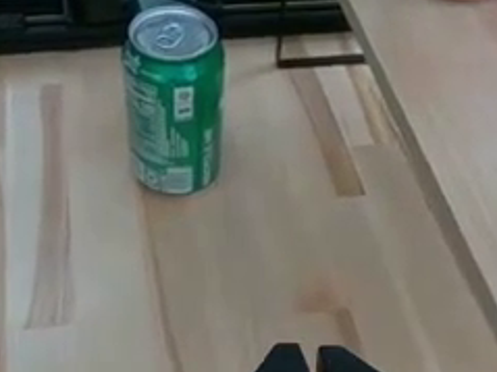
the green can at x=173, y=48 size along longest axis:
126 millimetres
the green can at x=173, y=48 span across:
59 millimetres
